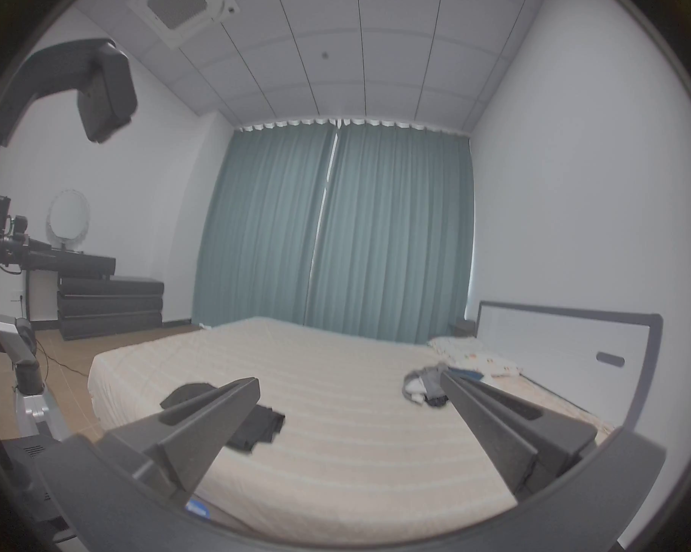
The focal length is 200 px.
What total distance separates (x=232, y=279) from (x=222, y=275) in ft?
0.569

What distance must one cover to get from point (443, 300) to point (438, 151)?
175.3 cm

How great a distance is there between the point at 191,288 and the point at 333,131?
273.9 centimetres

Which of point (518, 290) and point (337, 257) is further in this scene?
point (337, 257)

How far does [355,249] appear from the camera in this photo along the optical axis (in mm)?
2042

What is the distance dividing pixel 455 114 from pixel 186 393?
3084 millimetres

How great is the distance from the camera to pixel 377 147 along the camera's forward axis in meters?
2.080

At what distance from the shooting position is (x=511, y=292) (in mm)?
1175

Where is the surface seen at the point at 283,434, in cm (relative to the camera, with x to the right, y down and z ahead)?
(-16.7, 42.2, 42.0)

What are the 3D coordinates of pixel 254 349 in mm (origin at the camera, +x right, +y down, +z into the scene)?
(-496, 397, 967)

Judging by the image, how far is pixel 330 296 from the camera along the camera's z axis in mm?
2042

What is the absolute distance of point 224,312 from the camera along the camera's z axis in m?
2.175

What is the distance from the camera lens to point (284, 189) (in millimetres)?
2177

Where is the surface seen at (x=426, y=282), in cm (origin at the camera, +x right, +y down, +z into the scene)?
(84.1, 6.2, 193.6)

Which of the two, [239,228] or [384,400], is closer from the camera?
[384,400]

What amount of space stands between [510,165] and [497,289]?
1064 millimetres

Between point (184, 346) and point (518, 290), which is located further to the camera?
point (518, 290)

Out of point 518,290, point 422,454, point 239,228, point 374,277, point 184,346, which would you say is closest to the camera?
point 422,454

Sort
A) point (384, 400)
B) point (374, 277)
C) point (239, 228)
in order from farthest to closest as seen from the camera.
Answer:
point (239, 228)
point (374, 277)
point (384, 400)

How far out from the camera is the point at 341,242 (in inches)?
81.22

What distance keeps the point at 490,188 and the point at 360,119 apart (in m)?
1.762

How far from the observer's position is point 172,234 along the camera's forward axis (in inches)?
71.27

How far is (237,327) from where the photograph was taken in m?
1.299
